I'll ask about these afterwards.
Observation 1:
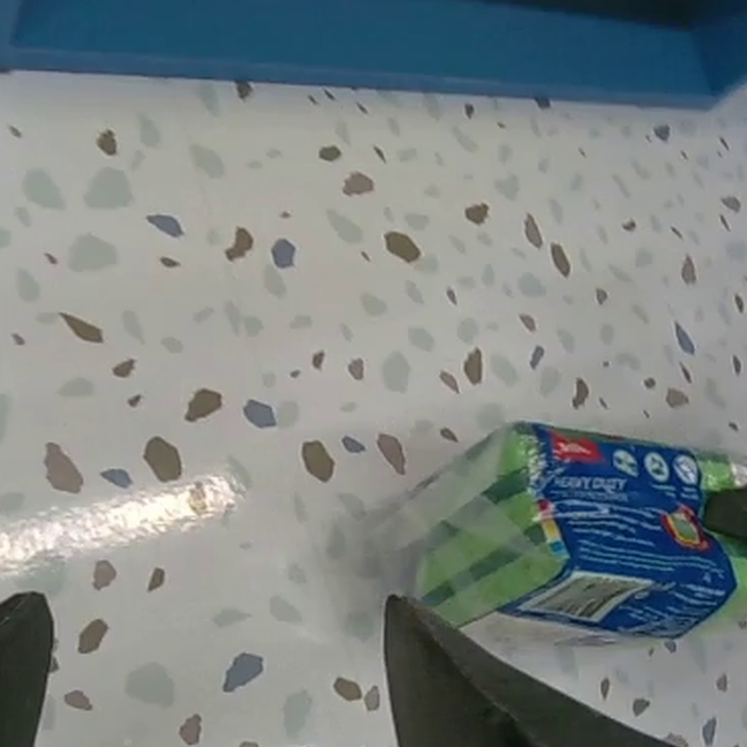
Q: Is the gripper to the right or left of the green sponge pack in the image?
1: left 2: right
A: 1
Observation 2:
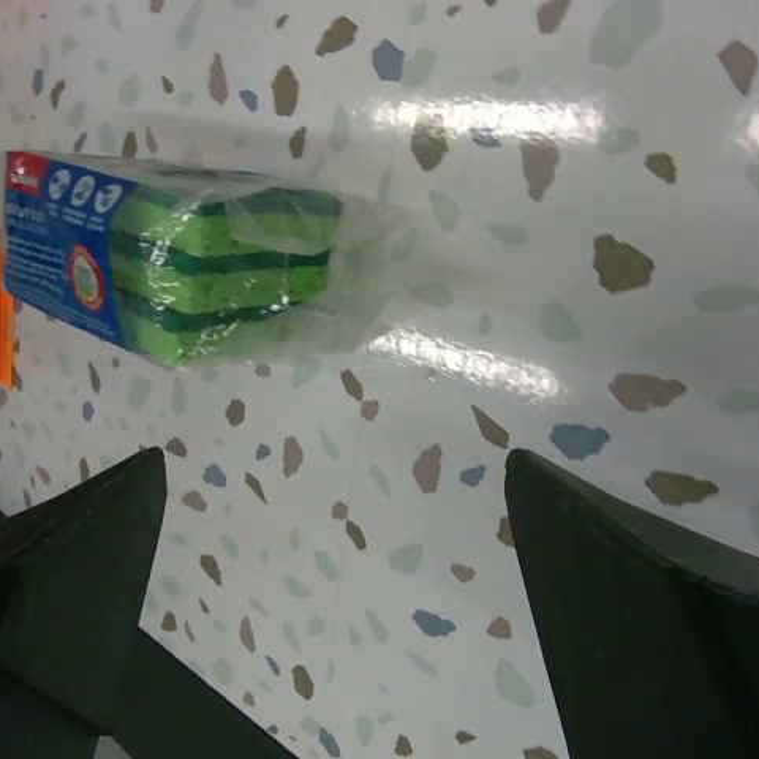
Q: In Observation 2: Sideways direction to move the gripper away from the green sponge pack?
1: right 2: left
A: 1
